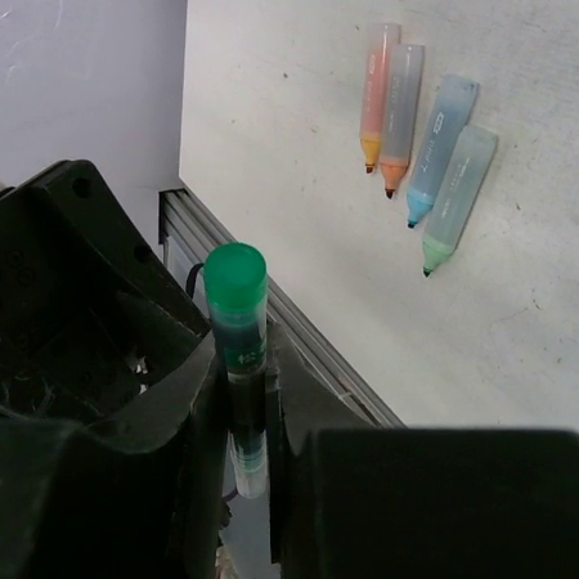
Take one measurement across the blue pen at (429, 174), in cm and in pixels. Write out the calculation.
Real size ≈ 10.2 cm
Edges: (412, 228), (462, 77)
Size in pixels = √((462 - 412)² + (228 - 77)²) = 159 px
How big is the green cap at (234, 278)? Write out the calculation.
Real size ≈ 1.2 cm
Edges: (232, 243), (237, 310)
Size in pixels = √((237 - 232)² + (310 - 243)²) = 67 px
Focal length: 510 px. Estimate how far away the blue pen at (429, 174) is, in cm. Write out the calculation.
Depth = focal length × real size / size in pixels = 510 × 10.2 / 159 = 32.7 cm
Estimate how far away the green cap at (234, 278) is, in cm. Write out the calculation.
Depth = focal length × real size / size in pixels = 510 × 1.2 / 67 = 9.1 cm
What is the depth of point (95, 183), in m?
0.18
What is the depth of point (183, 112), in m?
0.70
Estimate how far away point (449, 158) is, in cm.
31.2
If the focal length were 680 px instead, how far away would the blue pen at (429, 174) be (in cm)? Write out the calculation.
Depth = focal length × real size / size in pixels = 680 × 10.2 / 159 = 43.6 cm
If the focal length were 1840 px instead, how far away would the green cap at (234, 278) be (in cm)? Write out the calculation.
Depth = focal length × real size / size in pixels = 1840 × 1.2 / 67 = 33.0 cm
